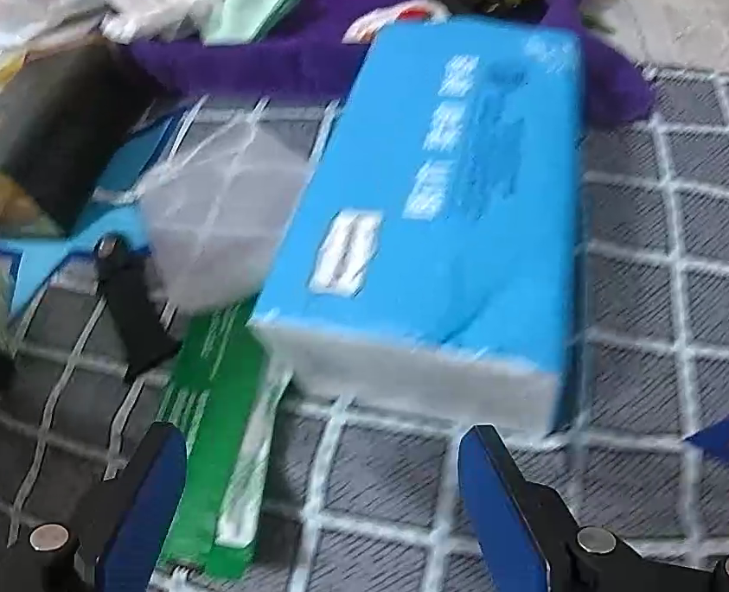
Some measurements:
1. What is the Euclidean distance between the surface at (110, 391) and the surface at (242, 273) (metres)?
0.077 m.
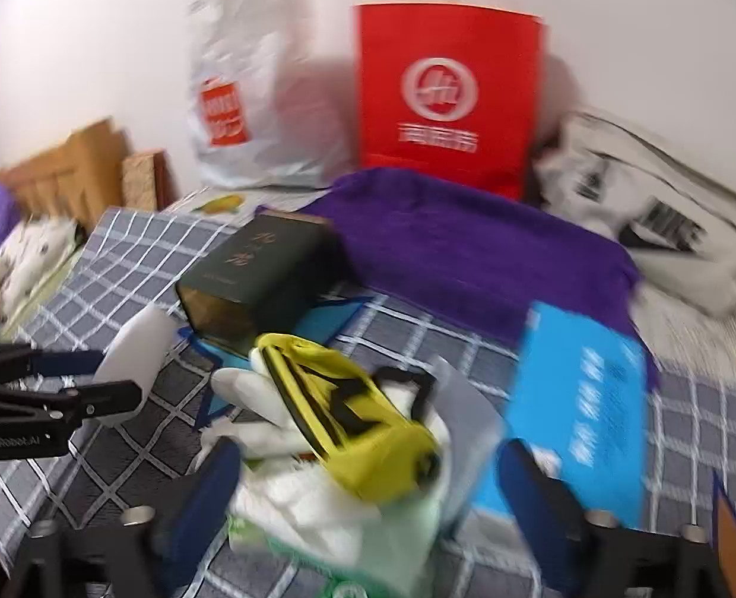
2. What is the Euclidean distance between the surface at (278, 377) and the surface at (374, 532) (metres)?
0.088 m.
